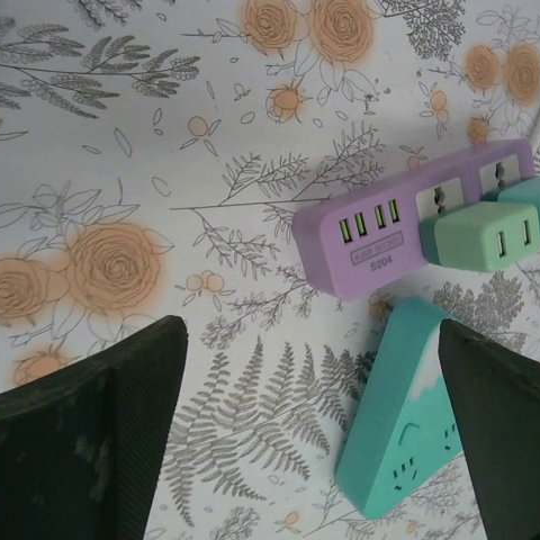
Is it untrue that the strip at (370, 236) is not left of the green plug at (480, 239)?
yes

If a bug swapped left and right in a detector, which object would it wrongly call the right one, the green plug at (480, 239) or the strip at (370, 236)?
the strip

